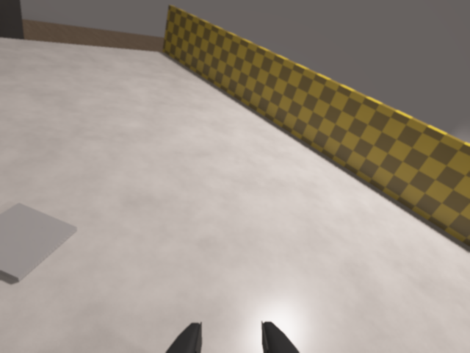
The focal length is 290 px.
1. How far do the fingertips need to slide left or right to match up with the tile at pixel (29, 239)?
(A) 20.8 centimetres to the right (B) 20.8 centimetres to the left
(B)
2. Distance from the jaw tips to the tile at pixel (29, 239) along the approach axis?
(A) 30.4 centimetres (B) 20.3 centimetres (C) 9.1 centimetres (D) 13.6 centimetres
(D)
3. displacement to the point at (93, 188), fingertip origin, gripper axes
(A) 18.6 centimetres to the left, 6.1 centimetres up and 23.4 centimetres forward (B) 18.6 centimetres to the right, 6.1 centimetres down and 23.4 centimetres forward (C) 18.6 centimetres to the right, 6.1 centimetres up and 23.4 centimetres forward (D) 18.6 centimetres to the left, 6.1 centimetres down and 23.4 centimetres forward
(A)
